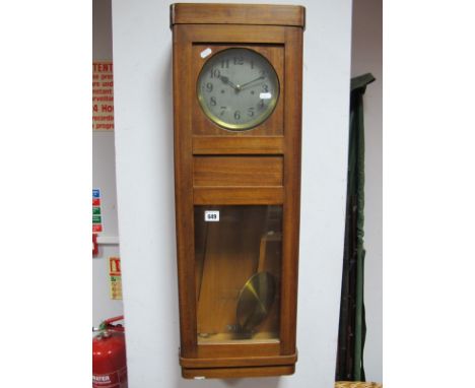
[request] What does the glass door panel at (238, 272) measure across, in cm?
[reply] About 20.8 centimetres
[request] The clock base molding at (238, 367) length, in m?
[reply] About 0.266 metres
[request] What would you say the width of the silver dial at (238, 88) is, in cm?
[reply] About 18.5 centimetres
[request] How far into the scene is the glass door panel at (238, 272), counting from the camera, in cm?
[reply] About 115.2 centimetres
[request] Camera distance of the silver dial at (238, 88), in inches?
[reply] About 41.9 inches
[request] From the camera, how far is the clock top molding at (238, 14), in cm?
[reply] About 100.7 centimetres
